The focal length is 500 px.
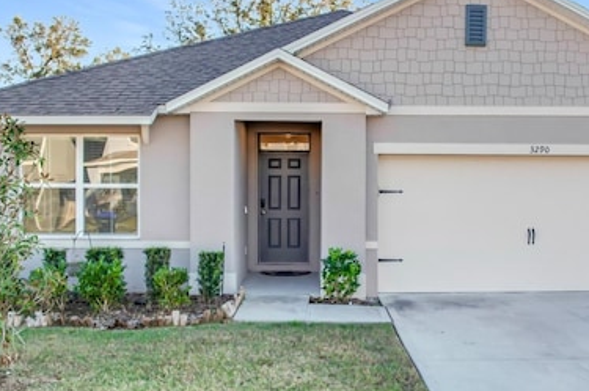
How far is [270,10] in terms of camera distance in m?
24.2

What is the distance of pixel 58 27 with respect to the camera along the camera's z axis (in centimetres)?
2543

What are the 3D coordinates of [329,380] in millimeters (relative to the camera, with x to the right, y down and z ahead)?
(334, 1744, 4746)

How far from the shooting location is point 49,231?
874 cm

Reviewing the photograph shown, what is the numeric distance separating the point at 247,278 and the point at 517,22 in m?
6.54

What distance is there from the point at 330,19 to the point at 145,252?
6813mm

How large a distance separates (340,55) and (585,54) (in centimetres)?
417

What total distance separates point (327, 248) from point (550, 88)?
4653mm

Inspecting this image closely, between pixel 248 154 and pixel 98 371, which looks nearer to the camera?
pixel 98 371

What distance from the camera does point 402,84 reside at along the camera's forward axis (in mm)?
8277

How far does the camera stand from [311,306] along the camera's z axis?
757 cm

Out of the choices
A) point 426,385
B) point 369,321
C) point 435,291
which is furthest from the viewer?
point 435,291

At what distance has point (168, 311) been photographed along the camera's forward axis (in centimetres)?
716

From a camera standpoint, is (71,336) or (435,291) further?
(435,291)

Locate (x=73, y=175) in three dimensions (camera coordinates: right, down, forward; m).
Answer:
(-3.69, -0.35, 8.69)

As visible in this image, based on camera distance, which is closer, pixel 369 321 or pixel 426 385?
pixel 426 385

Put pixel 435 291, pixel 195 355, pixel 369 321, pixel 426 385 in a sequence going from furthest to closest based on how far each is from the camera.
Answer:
pixel 435 291
pixel 369 321
pixel 195 355
pixel 426 385

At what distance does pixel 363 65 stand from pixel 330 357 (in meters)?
4.96

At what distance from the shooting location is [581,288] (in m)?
8.44

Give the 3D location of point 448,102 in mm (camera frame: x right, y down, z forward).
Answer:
(2595, -1558, 8253)

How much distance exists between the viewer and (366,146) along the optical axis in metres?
8.24

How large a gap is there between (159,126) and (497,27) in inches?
233

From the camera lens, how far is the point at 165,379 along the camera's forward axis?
4860mm
